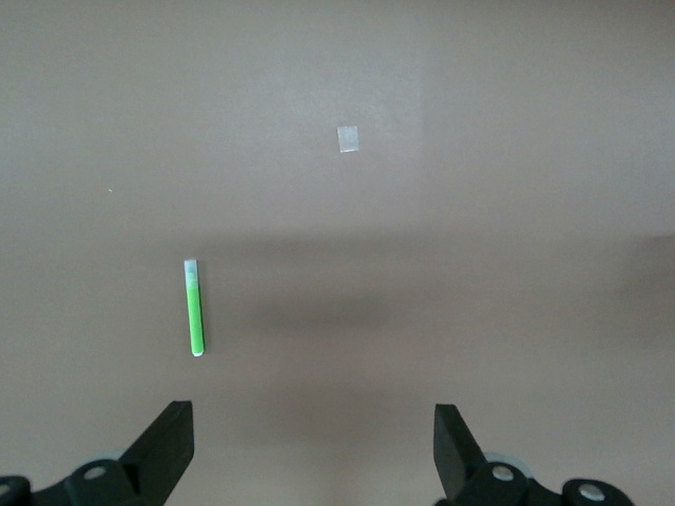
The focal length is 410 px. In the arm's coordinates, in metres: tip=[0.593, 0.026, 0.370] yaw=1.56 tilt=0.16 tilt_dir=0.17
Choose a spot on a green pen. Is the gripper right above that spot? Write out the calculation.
Green pen: at (191, 264)
Going straight down, the gripper lands at: (324, 235)
Gap right in the picture ~ -0.175 m
Gap up in the picture ~ -0.033 m
Picture right, in the arm's axes = (cos(yaw), sin(yaw)) = (cos(1.56), sin(1.56)) = (0.011, 1.000)
Picture up, in the arm's axes = (-sin(yaw), cos(yaw)) = (-1.000, 0.011)
Move = gap right * picture right + gap up * picture up = -0.175 * (0.011, 1.000) + (-0.033) * (-1.000, 0.011) = (0.031, -0.175) m
Target = tip + move = (0.593, 0.026) + (0.031, -0.175) = (0.624, -0.149) m
Distance to move = sqrt(0.031**2 + (-0.175)**2) = 0.178 m
Lined up (within 0.02 m)? 0.178 >= 0.02, so no
